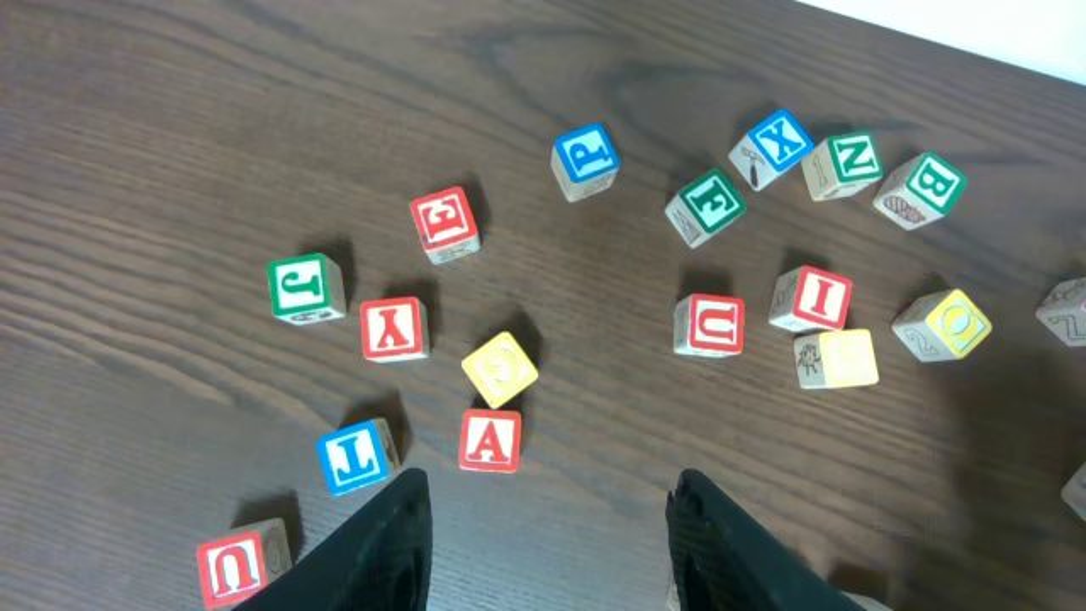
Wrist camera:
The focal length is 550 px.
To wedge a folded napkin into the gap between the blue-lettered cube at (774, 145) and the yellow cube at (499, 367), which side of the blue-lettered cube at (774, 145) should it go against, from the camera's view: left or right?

left

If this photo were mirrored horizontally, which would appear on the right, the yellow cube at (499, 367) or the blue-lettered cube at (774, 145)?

the yellow cube

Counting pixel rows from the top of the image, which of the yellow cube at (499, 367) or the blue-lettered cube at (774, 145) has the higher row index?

the yellow cube

